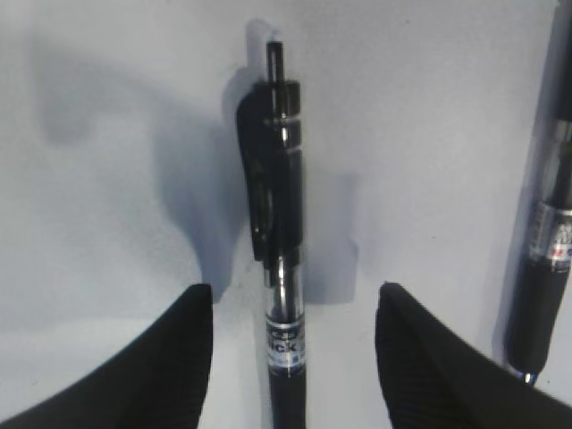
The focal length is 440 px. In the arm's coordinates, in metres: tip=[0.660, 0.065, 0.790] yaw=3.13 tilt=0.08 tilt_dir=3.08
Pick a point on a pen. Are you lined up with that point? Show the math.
Pen: at (266, 113)
Going straight down, the gripper lands at: (293, 307)
Error right in the image ~ -0.007 m
Error up in the image ~ 0.054 m
Image right, in the arm's axes = (cos(yaw), sin(yaw)) = (cos(3.13), sin(3.13)) = (-1.000, 0.012)
Image up, in the arm's axes = (-sin(yaw), cos(yaw)) = (-0.012, -1.000)
Move = error right * image right + error up * image up = -0.007 * (-1.000, 0.012) + 0.054 * (-0.012, -1.000) = (0.006, -0.054) m
New position = tip + move = (0.660, 0.065) + (0.006, -0.054) = (0.666, 0.011) m
Length of the move = sqrt(0.006**2 + (-0.054)**2) = 0.054 m
Lined up (within 0.02 m)? 0.054 >= 0.02, so no
